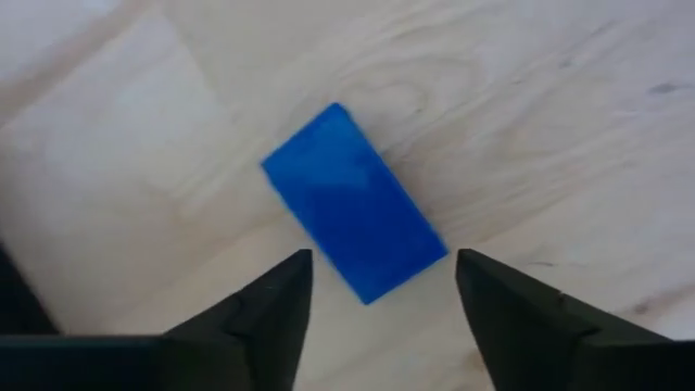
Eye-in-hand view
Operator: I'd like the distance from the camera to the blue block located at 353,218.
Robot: 11.2 cm.
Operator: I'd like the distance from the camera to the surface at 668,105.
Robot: 11.0 cm.
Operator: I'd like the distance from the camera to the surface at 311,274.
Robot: 10.0 cm.
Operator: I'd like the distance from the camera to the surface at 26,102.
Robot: 14.4 cm.
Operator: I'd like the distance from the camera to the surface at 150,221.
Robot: 14.3 cm.
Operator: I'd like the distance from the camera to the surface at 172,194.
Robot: 14.0 cm.
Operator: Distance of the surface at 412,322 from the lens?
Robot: 13.3 cm.
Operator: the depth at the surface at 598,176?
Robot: 11.6 cm.
